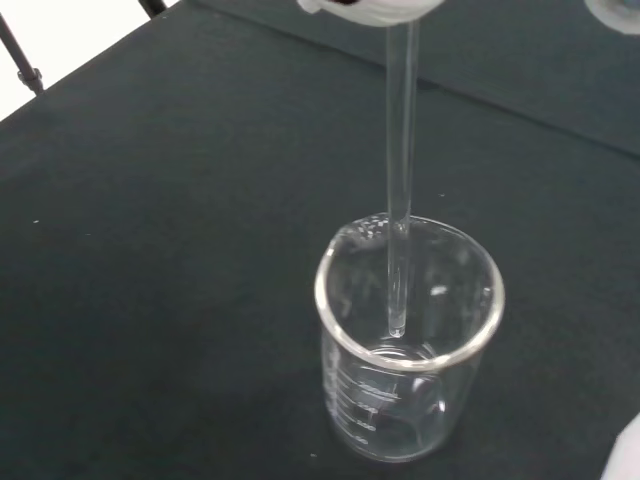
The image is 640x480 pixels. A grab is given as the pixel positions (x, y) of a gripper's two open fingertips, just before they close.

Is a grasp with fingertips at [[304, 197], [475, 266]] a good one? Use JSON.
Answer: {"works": false, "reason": "slips"}

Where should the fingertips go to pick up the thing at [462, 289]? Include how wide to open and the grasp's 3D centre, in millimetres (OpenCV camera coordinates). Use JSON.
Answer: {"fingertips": [[294, 307], [519, 344]], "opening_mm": 89, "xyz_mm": [32, 34, 243]}

